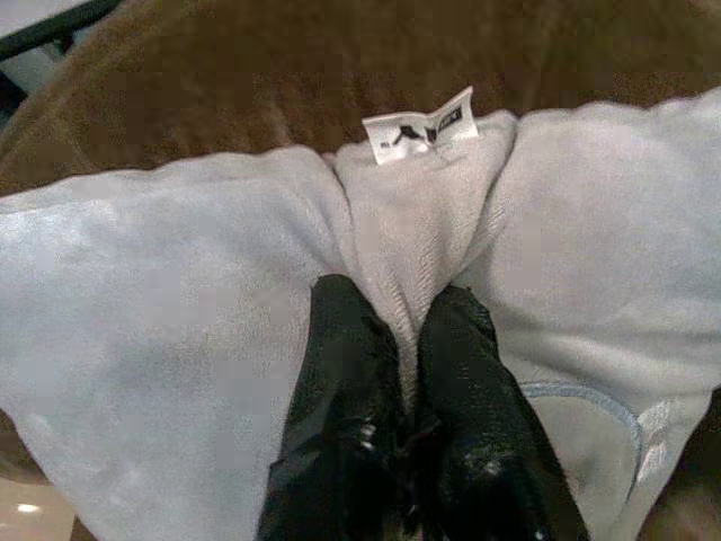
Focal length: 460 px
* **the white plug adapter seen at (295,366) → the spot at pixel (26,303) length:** not in the image
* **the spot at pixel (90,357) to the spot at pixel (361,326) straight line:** 7.7 cm
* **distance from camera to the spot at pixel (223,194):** 11.7 cm
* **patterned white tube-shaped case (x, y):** no patterned white tube-shaped case in view
